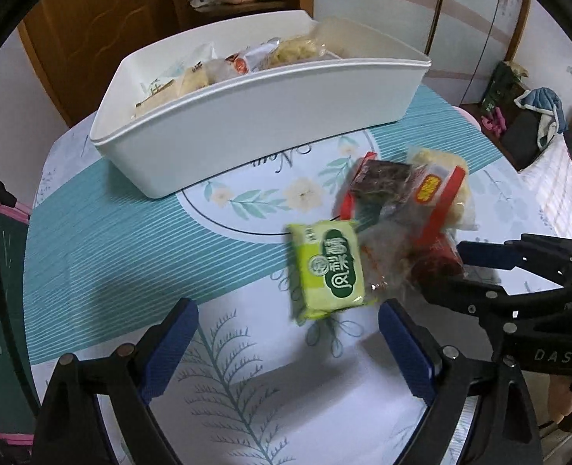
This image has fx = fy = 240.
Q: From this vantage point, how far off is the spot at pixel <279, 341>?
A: 14.0 cm
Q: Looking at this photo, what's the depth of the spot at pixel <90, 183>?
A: 21.2 cm
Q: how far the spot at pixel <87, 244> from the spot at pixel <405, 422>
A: 30.8 cm
